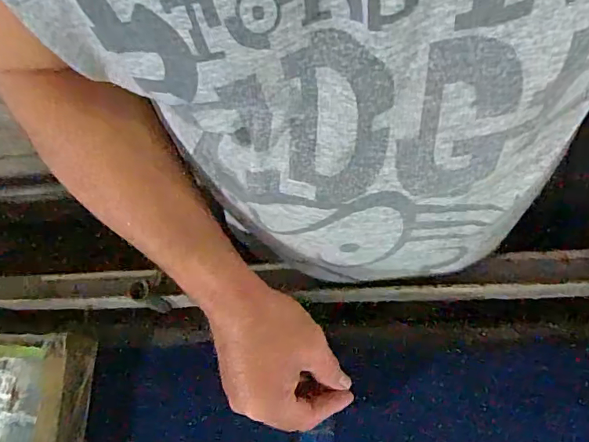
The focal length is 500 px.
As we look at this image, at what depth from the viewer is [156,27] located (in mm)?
252

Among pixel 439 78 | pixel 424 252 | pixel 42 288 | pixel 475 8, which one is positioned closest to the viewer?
pixel 475 8

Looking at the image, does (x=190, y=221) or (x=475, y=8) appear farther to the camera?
(x=190, y=221)

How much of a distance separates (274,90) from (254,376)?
0.20 m

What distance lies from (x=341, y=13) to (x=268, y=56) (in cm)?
4.1

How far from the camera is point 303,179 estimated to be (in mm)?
329

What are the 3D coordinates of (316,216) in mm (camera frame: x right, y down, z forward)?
(14, -1, 342)

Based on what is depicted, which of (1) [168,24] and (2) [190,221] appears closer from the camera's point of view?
(1) [168,24]

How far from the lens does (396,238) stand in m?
0.35

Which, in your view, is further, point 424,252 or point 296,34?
point 424,252

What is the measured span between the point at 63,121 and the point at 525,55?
30.5 centimetres

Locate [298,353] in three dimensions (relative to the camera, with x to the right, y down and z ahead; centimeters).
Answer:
(0.3, 10.3, 37.7)

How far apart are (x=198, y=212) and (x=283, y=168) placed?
0.325ft

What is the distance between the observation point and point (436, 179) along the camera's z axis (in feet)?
1.03

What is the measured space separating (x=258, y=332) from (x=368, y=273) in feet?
0.34

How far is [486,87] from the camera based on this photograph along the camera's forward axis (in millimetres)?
273

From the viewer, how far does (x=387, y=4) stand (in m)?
0.23

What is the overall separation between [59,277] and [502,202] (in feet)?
1.47

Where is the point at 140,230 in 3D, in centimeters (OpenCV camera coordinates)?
(-12.0, 0.9, 38.8)

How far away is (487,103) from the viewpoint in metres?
0.28

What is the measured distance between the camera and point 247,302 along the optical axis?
14.91 inches

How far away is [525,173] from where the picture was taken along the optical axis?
34.0cm

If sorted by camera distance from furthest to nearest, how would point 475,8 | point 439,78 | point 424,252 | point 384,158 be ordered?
point 424,252 > point 384,158 > point 439,78 > point 475,8
